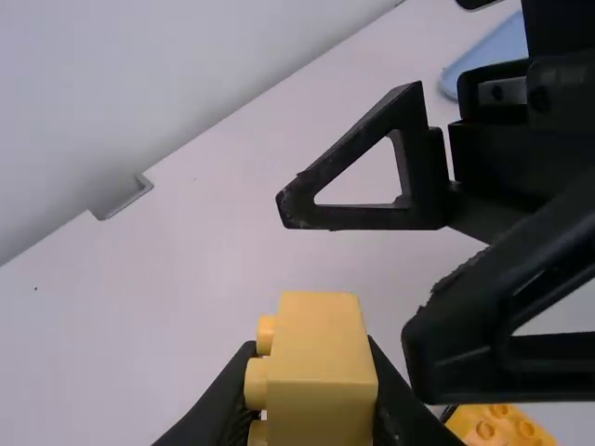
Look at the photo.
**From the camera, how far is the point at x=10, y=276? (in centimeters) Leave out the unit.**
33.7

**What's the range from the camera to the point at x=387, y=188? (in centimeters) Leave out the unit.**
36.3

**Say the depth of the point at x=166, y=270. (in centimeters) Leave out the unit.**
32.6

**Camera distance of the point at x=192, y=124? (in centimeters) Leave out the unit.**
45.1

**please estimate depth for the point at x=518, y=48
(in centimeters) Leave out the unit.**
49.2

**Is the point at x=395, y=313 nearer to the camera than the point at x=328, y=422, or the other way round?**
point at x=328, y=422

